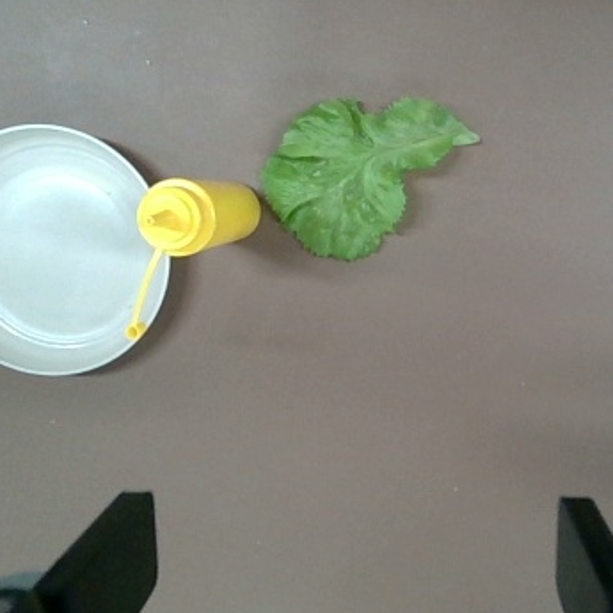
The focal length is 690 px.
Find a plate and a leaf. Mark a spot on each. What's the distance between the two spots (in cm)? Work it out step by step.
Plate: at (34, 249), depth ≈ 55.8 cm
Leaf: at (342, 160), depth ≈ 53.4 cm
Difference across the image ≈ 26.3 cm
Depth difference = 55.8 - 53.4 = 2.4 cm
Straight-line distance = √(difference across the image² + depth difference²) = √(26.3² + 2.4²) = 26.4 cm
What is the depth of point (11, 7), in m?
0.545
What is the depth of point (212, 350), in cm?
57.0
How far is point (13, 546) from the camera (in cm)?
59.2
